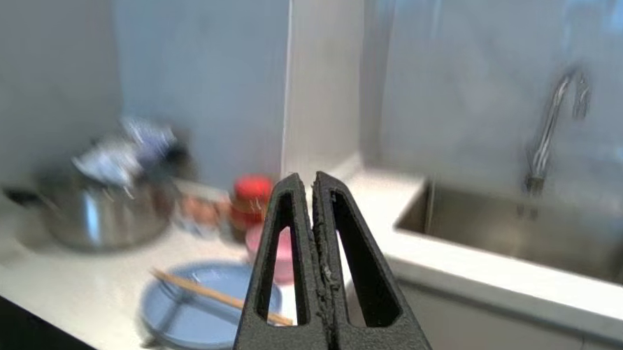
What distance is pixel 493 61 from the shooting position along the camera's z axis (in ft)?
4.118

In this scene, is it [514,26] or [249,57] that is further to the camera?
[514,26]

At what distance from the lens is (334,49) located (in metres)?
0.986

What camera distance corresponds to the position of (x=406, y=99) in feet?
4.530

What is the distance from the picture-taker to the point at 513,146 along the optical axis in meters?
1.299

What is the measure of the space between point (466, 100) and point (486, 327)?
681mm

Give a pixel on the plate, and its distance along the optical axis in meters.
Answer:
(197, 305), 0.665 meters

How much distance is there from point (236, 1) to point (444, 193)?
0.761m

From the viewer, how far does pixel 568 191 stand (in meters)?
1.272

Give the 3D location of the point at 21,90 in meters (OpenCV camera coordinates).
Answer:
(-0.539, -0.158, 0.803)

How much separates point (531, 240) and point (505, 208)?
10.7cm

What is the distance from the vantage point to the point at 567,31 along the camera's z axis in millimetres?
1170

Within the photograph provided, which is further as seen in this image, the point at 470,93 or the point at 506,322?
the point at 470,93

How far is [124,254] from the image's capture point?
81.3cm

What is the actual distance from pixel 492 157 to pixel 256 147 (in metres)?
0.739

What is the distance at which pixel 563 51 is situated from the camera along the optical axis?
1184 millimetres

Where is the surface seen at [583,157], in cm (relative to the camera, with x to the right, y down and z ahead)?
(68.7, -4.1, 123.8)

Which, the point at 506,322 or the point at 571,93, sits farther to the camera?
the point at 571,93
